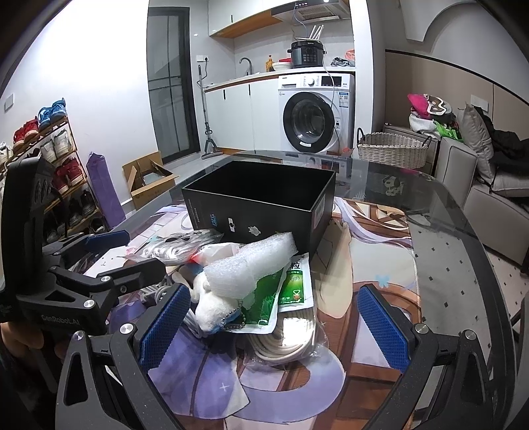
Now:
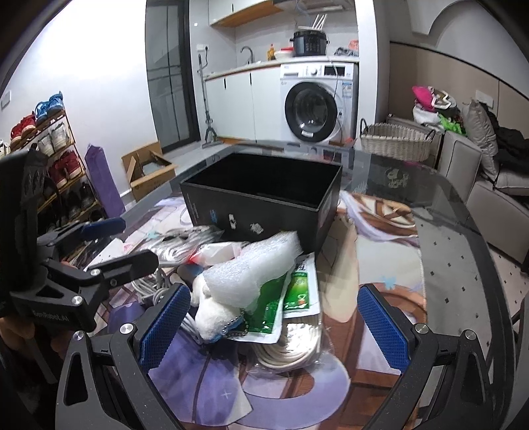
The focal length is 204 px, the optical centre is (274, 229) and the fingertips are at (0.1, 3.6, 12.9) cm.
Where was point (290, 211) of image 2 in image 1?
[286, 215]
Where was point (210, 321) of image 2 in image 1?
[209, 313]
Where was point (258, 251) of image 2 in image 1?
[255, 249]
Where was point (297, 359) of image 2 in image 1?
[293, 351]
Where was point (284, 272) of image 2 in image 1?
[279, 268]
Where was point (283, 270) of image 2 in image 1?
[279, 266]
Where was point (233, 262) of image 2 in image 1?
[232, 258]
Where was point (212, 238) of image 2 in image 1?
[212, 240]
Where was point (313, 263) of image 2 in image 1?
[307, 262]
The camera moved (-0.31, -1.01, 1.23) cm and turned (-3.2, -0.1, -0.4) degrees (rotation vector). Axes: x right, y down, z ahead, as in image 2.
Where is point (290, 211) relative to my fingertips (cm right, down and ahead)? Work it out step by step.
Same point in image 1: (286, 215)
Lens distortion: small
Corrected for the turn = (286, 215) rotated by (3.2, 0.1, 0.4) degrees = (287, 204)
Parallax in y = 204 - 211 = -7 px, too small to triangulate
Estimated depth: about 18.6 cm
Right of the camera = (x - centre x) * depth / focal length = (290 - 274) * 18.6 / 204 = 1.5 cm
Down from the camera = (y - centre y) * depth / focal length = (211 - 229) * 18.6 / 204 = -1.6 cm
From the fingertips = (right, down, depth) - fingertips = (1.5, -1.6, 18.6) - (0.1, 3.6, 12.9) = (1.4, -5.2, 5.7) cm
Is that point where the fingertips would close? no
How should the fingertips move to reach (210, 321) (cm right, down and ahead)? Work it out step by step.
Same point in image 1: (209, 313)
Lens distortion: noticeable, but triangulation still works here
Corrected for the turn = (209, 313) rotated by (3.2, 0.1, 0.4) degrees = (210, 299)
Parallax in y = 299 - 321 = -22 px
Pixels from centre = 299 - 229 = 70 px
Depth = (focal length * move down - pixels from centre * move ahead) / parallax = (204 * (-1.01) - 70 * 1.23) / (-22) = (-206.04 - 86.1) / (-22) = -292.14 / (-22) = 13.3 cm
Right of the camera: about -4.7 cm
Down from the camera: about 6.8 cm
From the fingertips = (right, down, depth) - fingertips = (-4.7, 6.8, 13.3) - (0.1, 3.6, 12.9) = (-4.8, 3.2, 0.4) cm
Is that point where the fingertips would close? no
